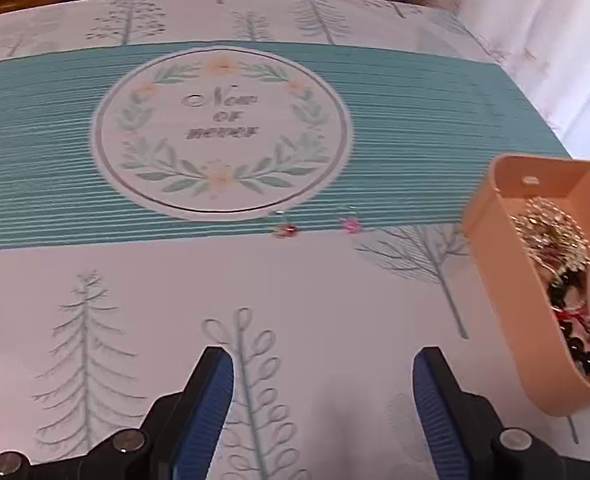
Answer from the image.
the spot at pixel (343,281) or the spot at pixel (44,391) in front ... The spot at pixel (44,391).
the spot at pixel (248,68) depth estimate ... 36.0 cm.
viewer distance to the spot at pixel (213,311) ... 22.8 cm.
the spot at pixel (88,349) range from camera ... 20.4 cm.
